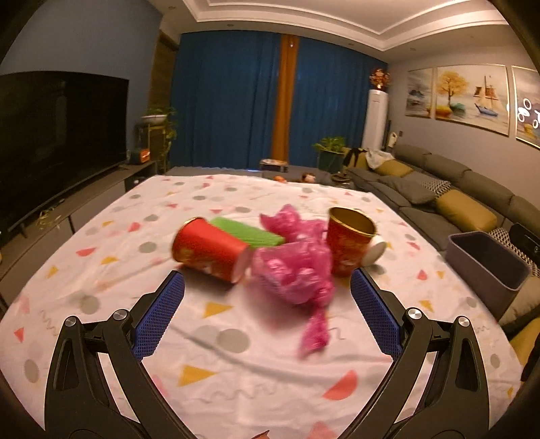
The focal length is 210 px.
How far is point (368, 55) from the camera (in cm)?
244.7
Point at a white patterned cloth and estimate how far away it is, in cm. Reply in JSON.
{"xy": [225, 365], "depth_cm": 14.4}
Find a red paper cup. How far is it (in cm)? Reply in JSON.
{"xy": [201, 246], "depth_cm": 22.7}
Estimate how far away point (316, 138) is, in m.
3.081
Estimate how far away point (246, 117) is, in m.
2.906
